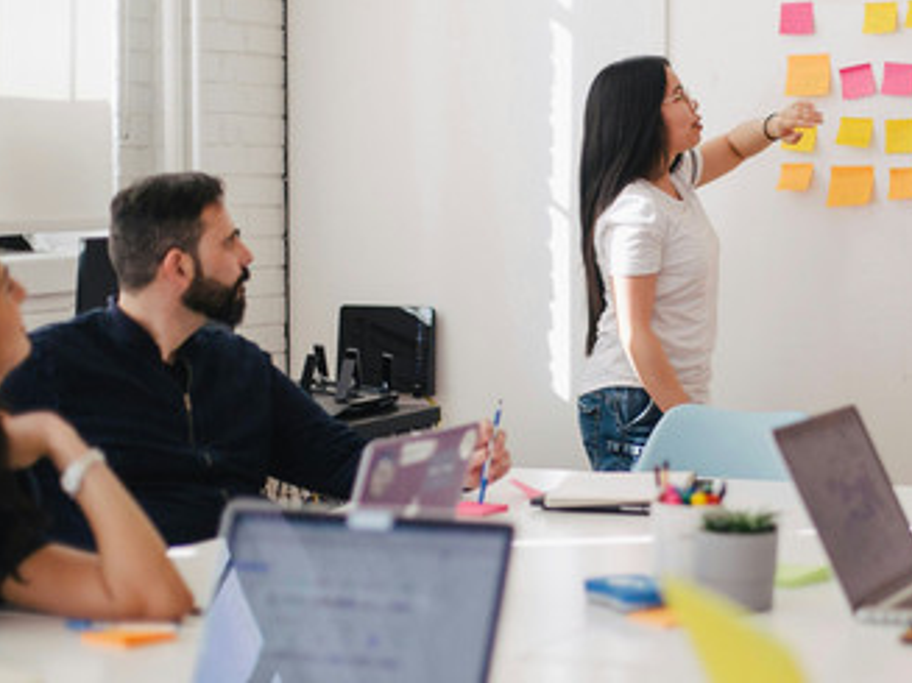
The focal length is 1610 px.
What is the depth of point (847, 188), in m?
4.164
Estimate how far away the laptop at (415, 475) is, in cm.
209.5
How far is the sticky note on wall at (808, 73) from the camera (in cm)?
418.8
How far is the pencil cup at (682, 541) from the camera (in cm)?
204.9
